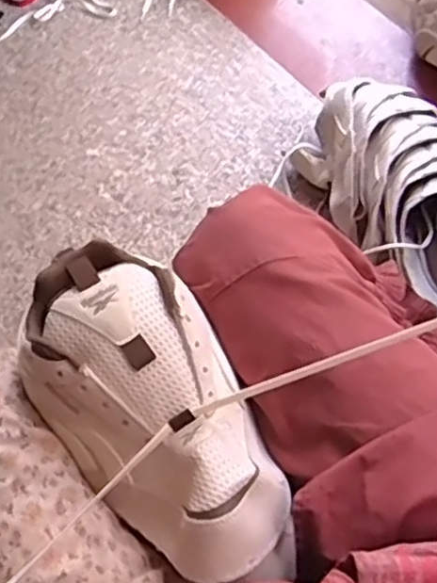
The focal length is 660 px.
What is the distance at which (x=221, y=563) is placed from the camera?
1.248 feet

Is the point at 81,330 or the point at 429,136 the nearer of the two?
the point at 81,330

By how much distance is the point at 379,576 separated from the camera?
323 mm

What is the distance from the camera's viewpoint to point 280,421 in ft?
1.412

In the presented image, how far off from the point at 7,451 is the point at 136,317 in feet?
0.370

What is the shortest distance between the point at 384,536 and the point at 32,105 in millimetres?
980

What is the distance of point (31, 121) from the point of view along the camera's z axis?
111.8 centimetres

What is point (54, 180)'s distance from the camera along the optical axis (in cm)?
105.8

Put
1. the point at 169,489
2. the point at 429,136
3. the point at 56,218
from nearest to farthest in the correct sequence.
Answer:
1. the point at 169,489
2. the point at 429,136
3. the point at 56,218

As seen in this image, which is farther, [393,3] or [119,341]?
[393,3]

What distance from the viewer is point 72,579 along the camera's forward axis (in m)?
0.381

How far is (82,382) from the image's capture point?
1.334 feet

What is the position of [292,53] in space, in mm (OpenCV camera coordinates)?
(132, -427, 1171)

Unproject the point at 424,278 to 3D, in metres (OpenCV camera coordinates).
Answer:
(0.270, -0.018, 0.865)

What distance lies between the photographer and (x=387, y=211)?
0.879 metres

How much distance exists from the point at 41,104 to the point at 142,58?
196 mm

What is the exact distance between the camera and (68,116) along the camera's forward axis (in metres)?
1.116

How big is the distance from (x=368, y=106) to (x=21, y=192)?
55.1 cm

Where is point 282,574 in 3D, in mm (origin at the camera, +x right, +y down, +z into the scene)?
(38, 169, 401)

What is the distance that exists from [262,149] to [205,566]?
77.8 centimetres

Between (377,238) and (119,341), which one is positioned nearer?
(119,341)

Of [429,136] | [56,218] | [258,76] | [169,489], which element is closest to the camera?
[169,489]

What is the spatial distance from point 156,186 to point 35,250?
0.692ft
